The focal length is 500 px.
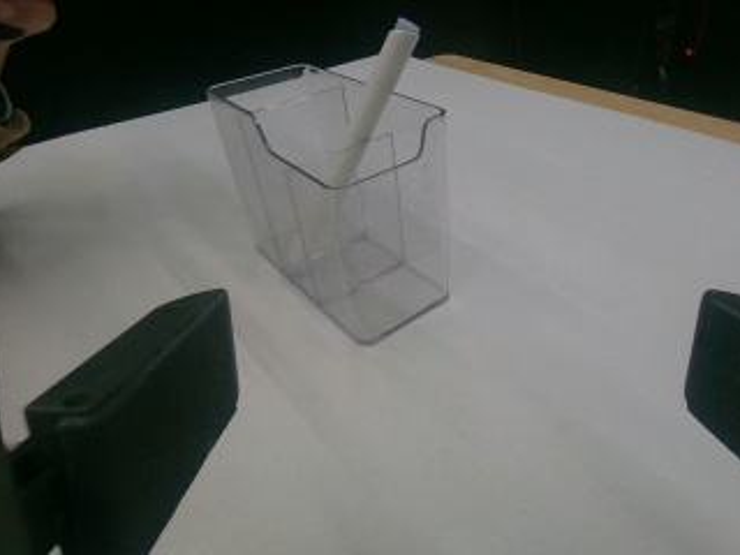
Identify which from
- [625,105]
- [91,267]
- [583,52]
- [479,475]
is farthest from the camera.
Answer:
[583,52]

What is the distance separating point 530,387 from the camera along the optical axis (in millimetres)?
218

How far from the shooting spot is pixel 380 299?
239 millimetres

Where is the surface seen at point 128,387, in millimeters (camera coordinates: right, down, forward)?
(-29, 13, 63)

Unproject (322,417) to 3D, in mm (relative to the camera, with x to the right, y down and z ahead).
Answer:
(-20, 60, 218)

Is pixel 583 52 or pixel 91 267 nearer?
pixel 91 267

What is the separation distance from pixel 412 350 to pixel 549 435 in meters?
0.075

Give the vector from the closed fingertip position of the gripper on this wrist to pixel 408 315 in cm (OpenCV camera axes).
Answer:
(0.3, 1.3, 14.5)

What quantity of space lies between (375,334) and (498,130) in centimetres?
28.3

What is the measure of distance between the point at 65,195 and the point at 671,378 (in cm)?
44.8

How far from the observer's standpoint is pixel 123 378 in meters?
0.064

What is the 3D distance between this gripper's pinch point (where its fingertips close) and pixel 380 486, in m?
0.106

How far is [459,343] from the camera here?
0.244m

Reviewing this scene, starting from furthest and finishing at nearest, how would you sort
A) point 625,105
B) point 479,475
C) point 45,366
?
point 625,105, point 45,366, point 479,475

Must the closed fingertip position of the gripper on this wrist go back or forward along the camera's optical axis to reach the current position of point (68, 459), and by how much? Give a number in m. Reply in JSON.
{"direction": "back", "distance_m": 0.055}

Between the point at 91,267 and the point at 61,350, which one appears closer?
the point at 61,350

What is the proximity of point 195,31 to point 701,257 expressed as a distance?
809 millimetres

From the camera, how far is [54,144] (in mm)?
521

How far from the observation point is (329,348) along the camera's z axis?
0.251 m

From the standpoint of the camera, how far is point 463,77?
586 mm

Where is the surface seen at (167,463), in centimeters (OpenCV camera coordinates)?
(-2.7, 2.5, 7.1)

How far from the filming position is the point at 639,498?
0.566 ft

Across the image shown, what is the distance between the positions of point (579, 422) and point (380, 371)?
8.9cm

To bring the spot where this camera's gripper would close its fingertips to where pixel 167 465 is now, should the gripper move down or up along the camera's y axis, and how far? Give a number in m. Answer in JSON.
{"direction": "down", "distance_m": 0.019}

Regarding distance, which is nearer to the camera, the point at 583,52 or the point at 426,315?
the point at 426,315

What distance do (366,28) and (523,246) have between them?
0.873 metres

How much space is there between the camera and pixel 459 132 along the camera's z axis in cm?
45.4
